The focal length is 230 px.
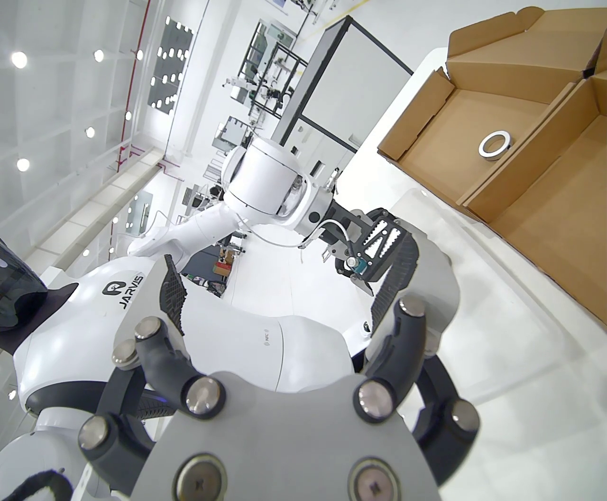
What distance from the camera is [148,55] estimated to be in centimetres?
481.1

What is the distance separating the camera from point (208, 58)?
4939 millimetres

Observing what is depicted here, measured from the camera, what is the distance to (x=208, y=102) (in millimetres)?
5443

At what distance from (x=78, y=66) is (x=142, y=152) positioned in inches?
99.86

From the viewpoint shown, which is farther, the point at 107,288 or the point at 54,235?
the point at 54,235

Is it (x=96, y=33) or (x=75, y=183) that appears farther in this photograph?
(x=75, y=183)

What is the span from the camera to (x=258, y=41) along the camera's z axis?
15.440ft

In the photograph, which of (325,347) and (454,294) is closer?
(454,294)

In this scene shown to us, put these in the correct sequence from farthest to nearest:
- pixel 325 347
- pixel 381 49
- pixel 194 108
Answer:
pixel 194 108 → pixel 381 49 → pixel 325 347

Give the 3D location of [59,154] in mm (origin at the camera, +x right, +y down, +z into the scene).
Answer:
(-4327, -1670, 4104)

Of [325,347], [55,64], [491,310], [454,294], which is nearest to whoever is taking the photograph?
[454,294]

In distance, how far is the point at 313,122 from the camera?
0.885m

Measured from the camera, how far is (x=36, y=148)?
3566 millimetres

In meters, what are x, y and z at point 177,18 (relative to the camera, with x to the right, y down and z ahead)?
(-2.375, -4.779, 4.531)

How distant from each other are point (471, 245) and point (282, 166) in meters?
0.333

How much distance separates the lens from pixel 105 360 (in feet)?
1.036

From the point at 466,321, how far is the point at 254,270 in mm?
4197

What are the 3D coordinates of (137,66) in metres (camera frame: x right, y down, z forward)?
(-3.419, -3.992, 4.914)

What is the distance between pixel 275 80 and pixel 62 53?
3.440 metres

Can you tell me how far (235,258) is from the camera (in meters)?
6.074

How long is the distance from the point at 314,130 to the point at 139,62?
20.900 feet

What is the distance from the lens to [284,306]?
111.31 inches

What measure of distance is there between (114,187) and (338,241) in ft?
21.756
